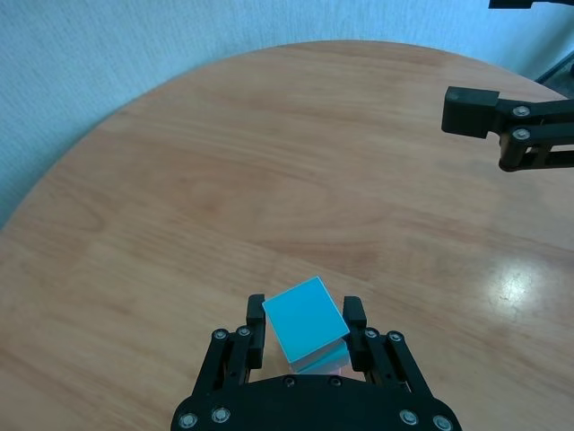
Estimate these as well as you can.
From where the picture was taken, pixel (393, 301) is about 254 mm away.
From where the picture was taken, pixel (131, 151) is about 379 mm away.
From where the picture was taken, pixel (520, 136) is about 118 mm away.
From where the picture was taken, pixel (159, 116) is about 405 mm away.
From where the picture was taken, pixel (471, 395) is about 215 mm away.
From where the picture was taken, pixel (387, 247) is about 278 mm away.
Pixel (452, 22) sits 762 mm from the camera.
